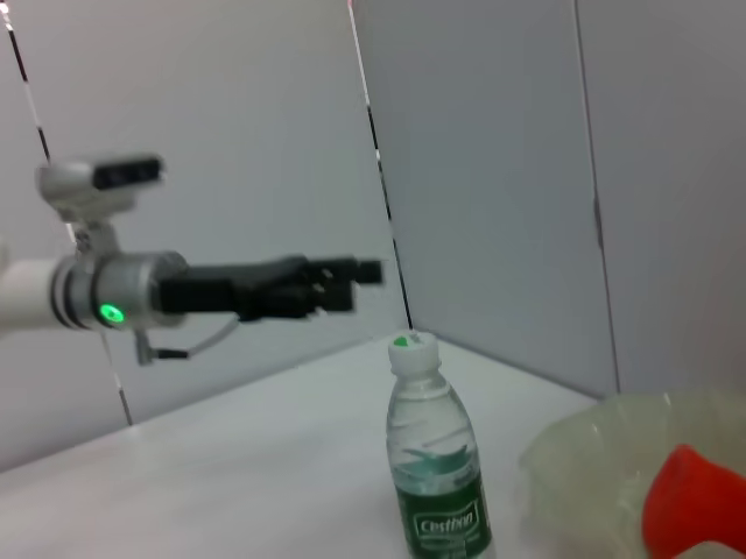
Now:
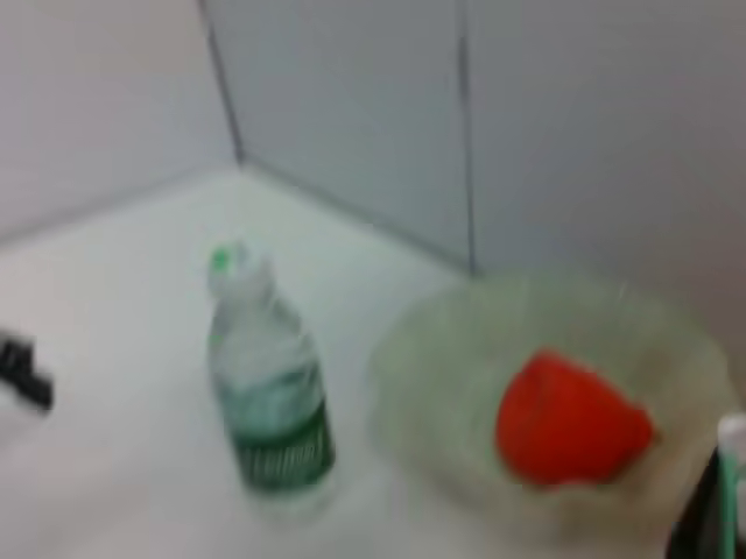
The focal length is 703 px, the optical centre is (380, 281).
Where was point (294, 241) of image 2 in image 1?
[452, 380]
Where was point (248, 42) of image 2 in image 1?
[418, 218]
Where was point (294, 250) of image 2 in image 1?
[452, 387]
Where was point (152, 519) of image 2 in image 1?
out of view
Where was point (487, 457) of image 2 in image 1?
[635, 545]
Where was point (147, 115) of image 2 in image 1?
hidden
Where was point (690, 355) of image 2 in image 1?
out of view
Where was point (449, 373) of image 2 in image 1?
[596, 473]
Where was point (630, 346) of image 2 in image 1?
out of view
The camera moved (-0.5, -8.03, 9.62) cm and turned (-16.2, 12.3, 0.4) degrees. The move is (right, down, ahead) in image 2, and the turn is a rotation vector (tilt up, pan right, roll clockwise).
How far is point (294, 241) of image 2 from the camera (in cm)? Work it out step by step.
In image 1: (452, 380)
Lens distortion: small
With the camera's turn undone = (452, 380) rotated by (16.2, -12.3, -0.4) degrees = (299, 179)
Disparity in y = 179 - 241 = -62 px
Pixels from centre = 179 - 281 = -102 px
Depth = (focal length * move down - pixels from centre * move ahead) / disparity = (703 * (-8.03) - (-102) * 9.62) / (-62) = (-5645.09 - (-981.24)) / (-62) = -4663.85 / (-62) = 75.2 cm
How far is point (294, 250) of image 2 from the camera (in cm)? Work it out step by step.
In image 1: (452, 387)
Lens distortion: small
With the camera's turn undone = (452, 387) rotated by (16.2, -12.3, -0.4) degrees = (300, 186)
Disparity in y = 186 - 250 = -64 px
Pixels from centre = 186 - 281 = -95 px
Depth = (focal length * move down - pixels from centre * move ahead) / disparity = (703 * (-8.03) - (-95) * 9.62) / (-64) = (-5645.09 - (-913.9)) / (-64) = -4731.19 / (-64) = 73.9 cm
